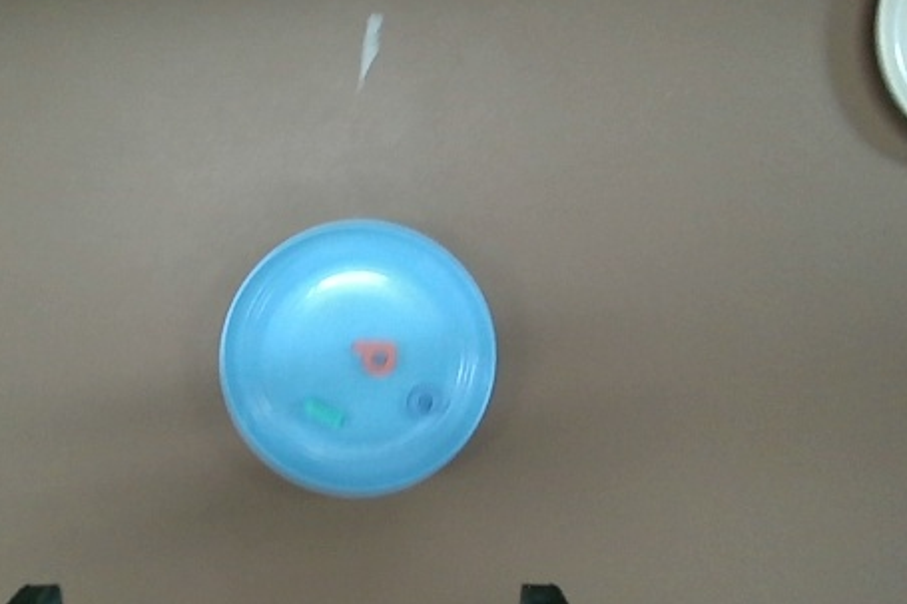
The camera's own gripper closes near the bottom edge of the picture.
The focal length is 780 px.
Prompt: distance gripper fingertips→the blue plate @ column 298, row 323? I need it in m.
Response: 0.408

